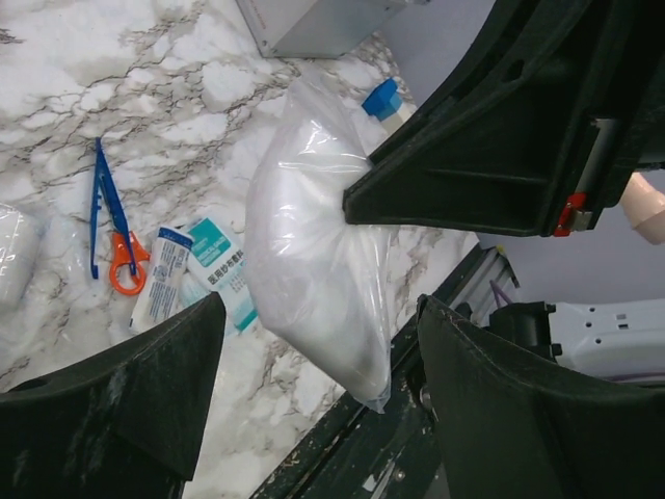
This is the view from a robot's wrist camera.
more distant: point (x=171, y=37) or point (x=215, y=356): point (x=171, y=37)
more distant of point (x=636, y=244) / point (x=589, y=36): point (x=636, y=244)
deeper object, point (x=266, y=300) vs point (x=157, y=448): point (x=266, y=300)
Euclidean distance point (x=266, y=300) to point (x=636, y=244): 72.5 cm
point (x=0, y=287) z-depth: 21.8 cm
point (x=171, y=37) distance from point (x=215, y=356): 35.7 cm
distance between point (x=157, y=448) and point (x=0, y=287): 18.9 cm
